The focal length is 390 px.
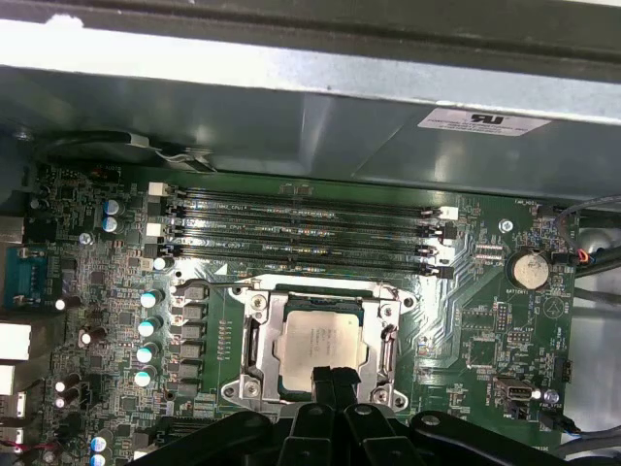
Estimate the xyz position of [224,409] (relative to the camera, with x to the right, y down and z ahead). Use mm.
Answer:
(-46, 94, 209)

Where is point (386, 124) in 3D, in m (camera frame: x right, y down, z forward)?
(0.023, -0.033, 0.112)

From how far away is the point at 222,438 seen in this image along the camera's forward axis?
98 millimetres

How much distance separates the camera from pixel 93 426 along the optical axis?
205mm

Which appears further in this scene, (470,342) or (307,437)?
(470,342)

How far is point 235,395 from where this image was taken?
208mm

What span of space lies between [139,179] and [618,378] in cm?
30.6

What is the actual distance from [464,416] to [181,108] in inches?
8.39

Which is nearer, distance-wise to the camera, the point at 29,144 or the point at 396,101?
the point at 396,101

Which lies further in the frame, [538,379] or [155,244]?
[538,379]

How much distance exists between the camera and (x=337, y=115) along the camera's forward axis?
0.350ft

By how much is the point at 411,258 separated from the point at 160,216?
0.133 m

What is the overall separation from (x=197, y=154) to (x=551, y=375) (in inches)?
9.01

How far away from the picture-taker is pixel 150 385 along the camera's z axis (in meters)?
0.207

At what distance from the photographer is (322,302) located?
0.206m

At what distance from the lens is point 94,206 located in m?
0.205

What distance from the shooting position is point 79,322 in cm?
20.5

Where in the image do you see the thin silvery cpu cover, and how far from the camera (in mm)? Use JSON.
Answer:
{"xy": [315, 291], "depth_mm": 208}
